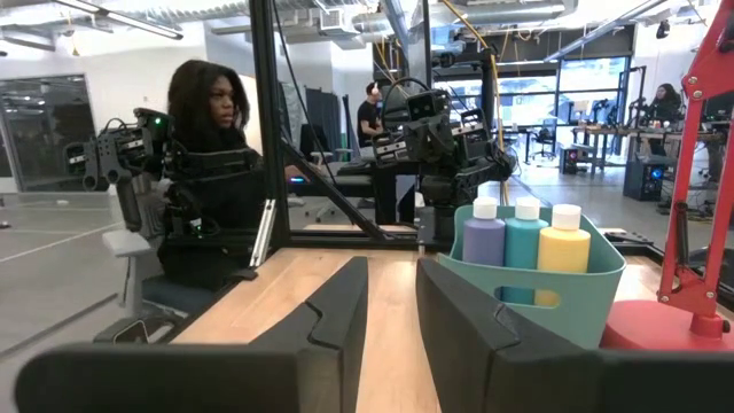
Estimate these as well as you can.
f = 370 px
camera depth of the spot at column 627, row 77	5.09 m.
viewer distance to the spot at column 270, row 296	0.58 m.
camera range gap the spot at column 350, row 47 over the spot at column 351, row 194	4.14 m.
